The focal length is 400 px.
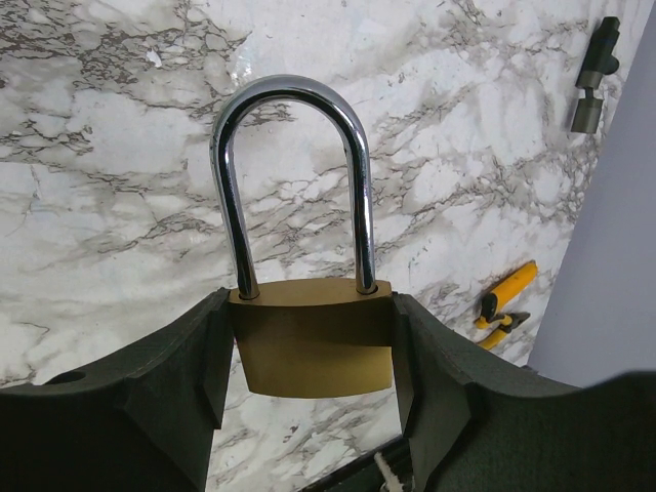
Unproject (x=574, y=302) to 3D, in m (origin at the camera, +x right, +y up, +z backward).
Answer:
(0.416, -0.089, -0.682)

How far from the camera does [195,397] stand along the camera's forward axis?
0.098 metres

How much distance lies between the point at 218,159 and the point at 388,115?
23.0 cm

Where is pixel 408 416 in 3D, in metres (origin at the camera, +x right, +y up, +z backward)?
(0.021, -0.044, -0.107)

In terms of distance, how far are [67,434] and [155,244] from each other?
0.205 meters

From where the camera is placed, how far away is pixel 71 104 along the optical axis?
19.3 cm

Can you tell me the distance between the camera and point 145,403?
0.071m

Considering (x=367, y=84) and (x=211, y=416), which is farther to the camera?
(x=367, y=84)

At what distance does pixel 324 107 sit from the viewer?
116 millimetres

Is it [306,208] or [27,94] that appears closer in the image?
[27,94]

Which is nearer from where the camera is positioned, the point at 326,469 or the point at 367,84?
the point at 367,84

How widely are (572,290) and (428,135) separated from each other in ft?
1.605

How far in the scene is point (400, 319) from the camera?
118mm

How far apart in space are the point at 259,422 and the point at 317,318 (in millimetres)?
259

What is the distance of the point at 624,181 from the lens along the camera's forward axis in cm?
60.8

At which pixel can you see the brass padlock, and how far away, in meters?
[313,354], 0.144 meters

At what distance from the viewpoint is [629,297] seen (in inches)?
24.43

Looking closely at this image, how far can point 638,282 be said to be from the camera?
0.610 meters
